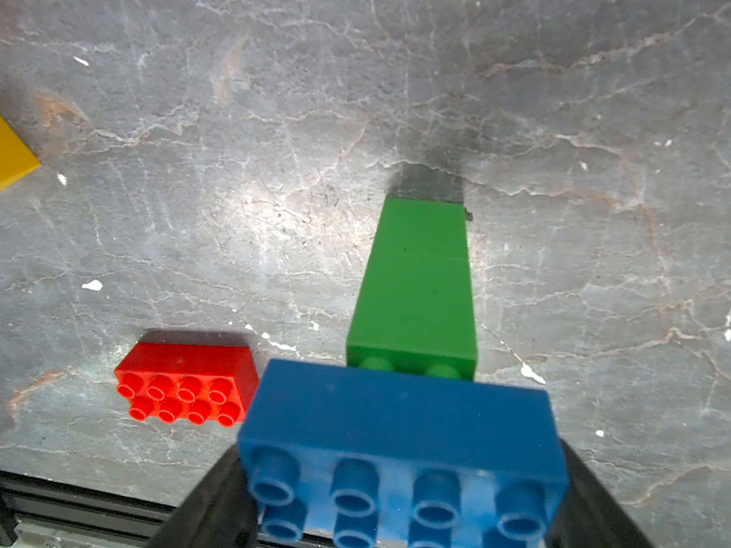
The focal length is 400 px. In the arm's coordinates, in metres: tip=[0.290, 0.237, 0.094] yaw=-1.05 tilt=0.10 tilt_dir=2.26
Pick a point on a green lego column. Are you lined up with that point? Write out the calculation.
Green lego column: pixel (411, 327)
Going straight down, the gripper lands at: (400, 462)
Error right in the picture ≈ 0.001 m
Error up in the picture ≈ 0.021 m
Picture right, in the arm's axes = (cos(yaw), sin(yaw)) = (cos(-1.05), sin(-1.05)) = (0.498, -0.867)
Picture up, in the arm's axes = (-sin(yaw), cos(yaw)) = (0.867, 0.498)
Move = error right * picture right + error up * picture up = 0.001 * (0.498, -0.867) + 0.021 * (0.867, 0.498) = (0.019, 0.010) m
Target = tip + move = (0.290, 0.237) + (0.019, 0.010) = (0.309, 0.247) m
Distance to move = sqrt(0.019^2 + 0.010^2) = 0.021 m
Lined up (within 0.02 m)? 0.021 >= 0.02, so no
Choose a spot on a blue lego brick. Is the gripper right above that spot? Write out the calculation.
Blue lego brick: pixel (423, 461)
Going straight down, the gripper lands at: (400, 462)
Error right in the picture ≈ 0.005 m
Error up in the picture ≈ 0.018 m
Picture right, in the arm's axes = (cos(yaw), sin(yaw)) = (cos(-1.05), sin(-1.05)) = (0.498, -0.867)
Picture up, in the arm's axes = (-sin(yaw), cos(yaw)) = (0.867, 0.498)
Move = error right * picture right + error up * picture up = 0.005 * (0.498, -0.867) + 0.018 * (0.867, 0.498) = (0.018, 0.005) m
Target = tip + move = (0.290, 0.237) + (0.018, 0.005) = (0.308, 0.242) m
Distance to move = sqrt(0.018^2 + 0.005^2) = 0.019 m
Lined up (within 0.02 m)? 0.019 < 0.02, so yes
